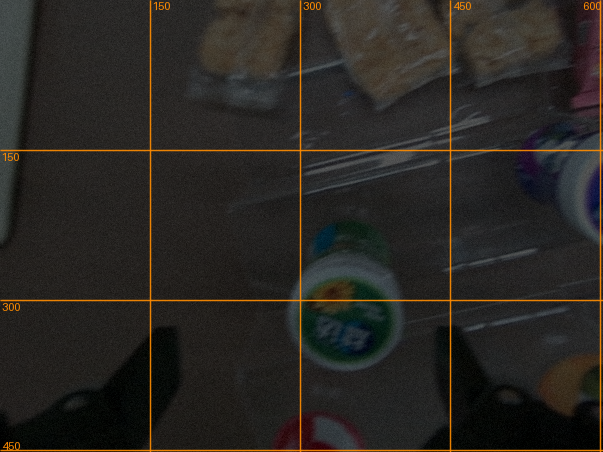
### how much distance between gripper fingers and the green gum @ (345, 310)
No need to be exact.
approximately 5 cm

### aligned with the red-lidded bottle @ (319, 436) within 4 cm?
nope

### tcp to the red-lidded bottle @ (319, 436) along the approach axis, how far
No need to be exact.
approximately 5 cm

